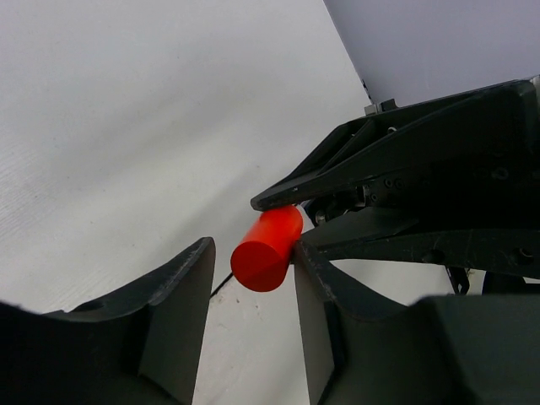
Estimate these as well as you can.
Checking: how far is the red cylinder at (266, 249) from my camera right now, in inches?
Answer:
approximately 5.1 in
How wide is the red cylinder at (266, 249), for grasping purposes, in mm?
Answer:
approximately 20 mm
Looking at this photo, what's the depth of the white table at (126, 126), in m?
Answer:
approximately 0.406 m
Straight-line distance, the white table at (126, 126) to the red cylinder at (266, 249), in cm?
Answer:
approximately 34.5 cm
